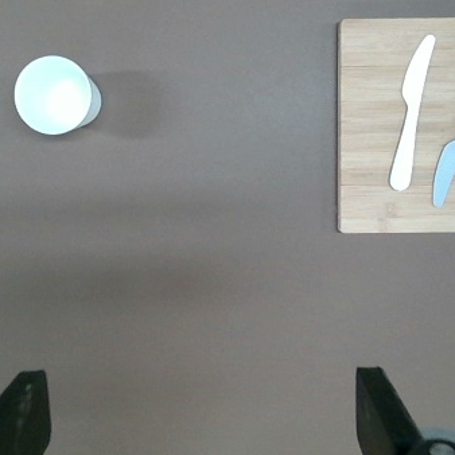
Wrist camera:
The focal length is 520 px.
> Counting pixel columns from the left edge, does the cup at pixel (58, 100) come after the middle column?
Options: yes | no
no
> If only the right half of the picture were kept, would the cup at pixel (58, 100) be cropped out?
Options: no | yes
yes
